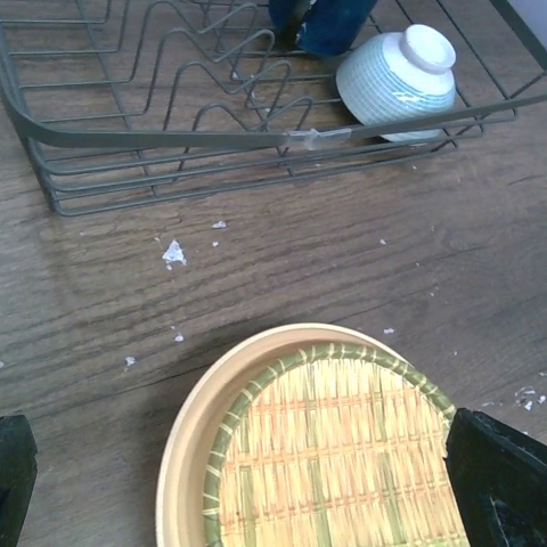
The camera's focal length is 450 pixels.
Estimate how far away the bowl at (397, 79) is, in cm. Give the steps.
Real size ≈ 9.5 cm
Opposite edges: (338, 85), (454, 63)
Size in pixels = √((454 − 338)² + (85 − 63)²) = 118 px
Distance = focal length × real size / size in pixels = 450 × 9.5 / 118 = 36.2 cm
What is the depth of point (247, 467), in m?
0.238
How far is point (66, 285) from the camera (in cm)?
26.6
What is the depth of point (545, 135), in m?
0.535
